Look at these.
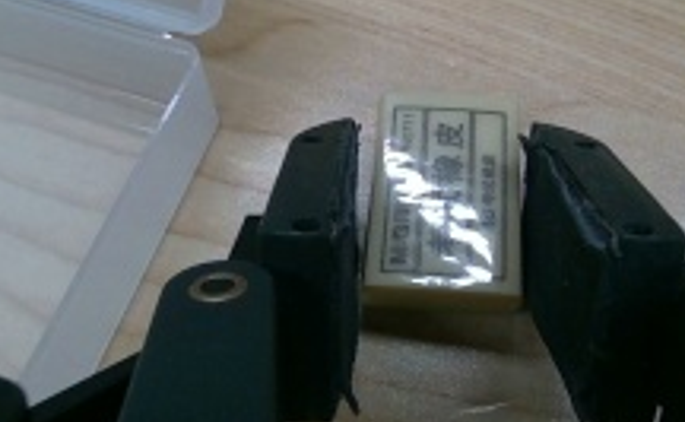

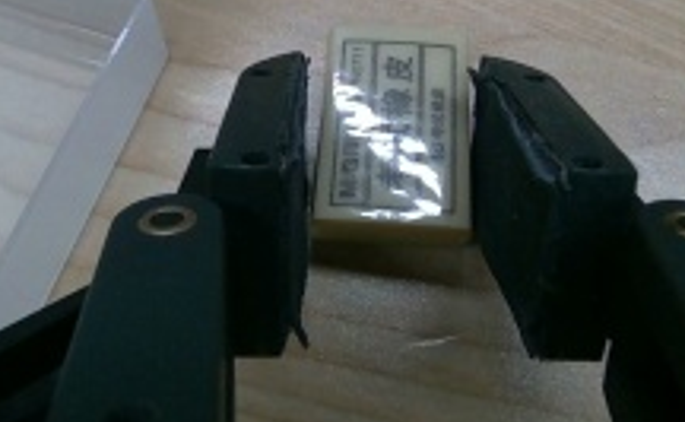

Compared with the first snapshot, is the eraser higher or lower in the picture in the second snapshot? higher
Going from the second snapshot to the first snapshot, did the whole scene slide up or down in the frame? down
